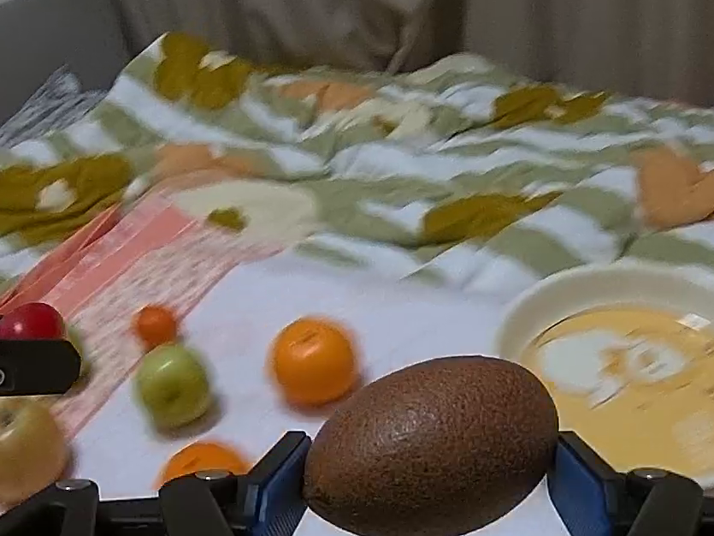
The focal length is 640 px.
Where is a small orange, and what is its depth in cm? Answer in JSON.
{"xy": [315, 370], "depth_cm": 38.4}
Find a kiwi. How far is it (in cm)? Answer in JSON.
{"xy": [439, 447], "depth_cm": 12.1}
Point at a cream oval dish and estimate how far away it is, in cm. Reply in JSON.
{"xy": [657, 366], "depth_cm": 40.2}
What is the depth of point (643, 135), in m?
1.086
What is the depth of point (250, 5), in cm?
149.1
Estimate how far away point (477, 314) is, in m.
0.469
